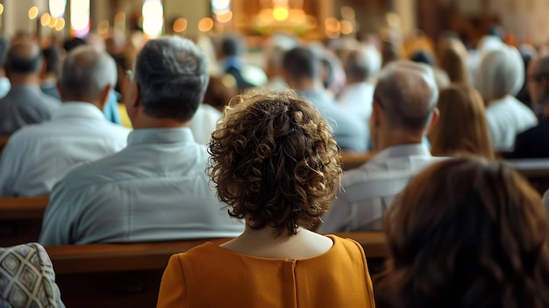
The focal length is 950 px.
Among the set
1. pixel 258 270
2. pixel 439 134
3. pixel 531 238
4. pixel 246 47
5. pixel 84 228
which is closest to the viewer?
pixel 531 238

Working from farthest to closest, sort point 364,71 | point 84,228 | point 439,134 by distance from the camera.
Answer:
point 364,71, point 439,134, point 84,228

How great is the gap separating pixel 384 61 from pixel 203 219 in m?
6.44

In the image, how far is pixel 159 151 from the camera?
3.01 metres

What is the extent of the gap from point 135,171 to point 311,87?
11.5 feet

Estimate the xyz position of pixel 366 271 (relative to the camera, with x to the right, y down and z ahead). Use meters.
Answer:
(0.20, 0.25, 2.03)

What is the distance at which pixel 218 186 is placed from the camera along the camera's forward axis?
6.49 ft

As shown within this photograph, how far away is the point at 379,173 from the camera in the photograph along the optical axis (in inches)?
128

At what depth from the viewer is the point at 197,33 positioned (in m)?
18.9

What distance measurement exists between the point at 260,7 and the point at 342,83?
9096 mm

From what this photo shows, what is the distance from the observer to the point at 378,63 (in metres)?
10.0

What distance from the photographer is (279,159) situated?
6.36 feet

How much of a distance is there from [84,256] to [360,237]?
80 centimetres

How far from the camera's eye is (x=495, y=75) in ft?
19.2

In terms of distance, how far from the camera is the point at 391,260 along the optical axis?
139 cm

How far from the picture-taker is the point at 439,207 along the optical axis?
1321 millimetres

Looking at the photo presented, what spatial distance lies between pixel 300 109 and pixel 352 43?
12445 mm

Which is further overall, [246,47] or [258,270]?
[246,47]

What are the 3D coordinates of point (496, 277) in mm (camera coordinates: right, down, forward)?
(299, 166, 1280)

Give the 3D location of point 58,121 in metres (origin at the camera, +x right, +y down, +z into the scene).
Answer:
(-0.90, -0.13, 3.96)

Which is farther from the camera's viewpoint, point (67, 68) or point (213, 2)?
point (213, 2)

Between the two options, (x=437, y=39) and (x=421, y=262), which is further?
(x=437, y=39)

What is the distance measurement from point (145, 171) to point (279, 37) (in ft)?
31.1
